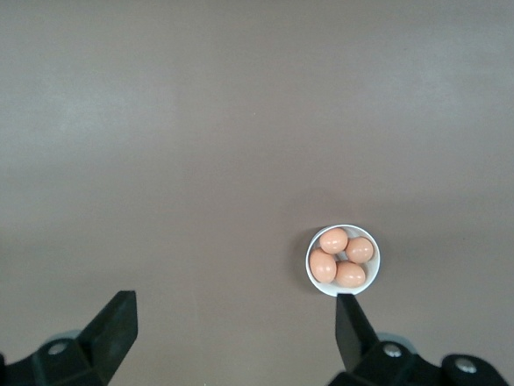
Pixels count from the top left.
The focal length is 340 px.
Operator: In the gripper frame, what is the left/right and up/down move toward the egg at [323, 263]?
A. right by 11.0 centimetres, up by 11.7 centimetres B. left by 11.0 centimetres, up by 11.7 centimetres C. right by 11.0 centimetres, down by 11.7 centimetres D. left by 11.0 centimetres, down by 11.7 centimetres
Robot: C
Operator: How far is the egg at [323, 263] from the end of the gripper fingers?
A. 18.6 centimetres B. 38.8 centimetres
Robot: B
